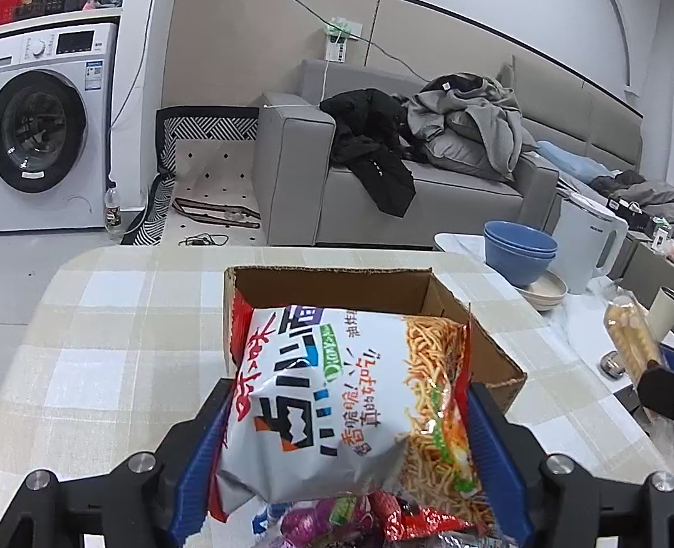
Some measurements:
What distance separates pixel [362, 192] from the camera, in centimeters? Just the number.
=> 168.0
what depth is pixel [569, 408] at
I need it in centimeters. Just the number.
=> 49.1
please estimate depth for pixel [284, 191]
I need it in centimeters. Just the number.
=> 151.6
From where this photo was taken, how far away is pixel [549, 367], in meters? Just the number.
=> 0.577
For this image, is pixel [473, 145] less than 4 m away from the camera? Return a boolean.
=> True
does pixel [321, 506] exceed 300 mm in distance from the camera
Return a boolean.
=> False
